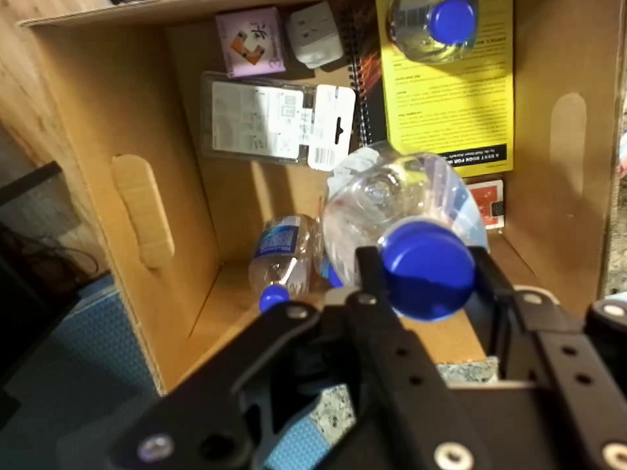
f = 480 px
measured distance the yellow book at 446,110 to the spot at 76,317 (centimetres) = 161
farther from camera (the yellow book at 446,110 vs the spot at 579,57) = yellow book at 446,110
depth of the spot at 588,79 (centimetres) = 35
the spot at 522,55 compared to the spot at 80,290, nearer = spot at 522,55
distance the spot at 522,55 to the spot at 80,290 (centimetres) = 162
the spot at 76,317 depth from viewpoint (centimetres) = 173
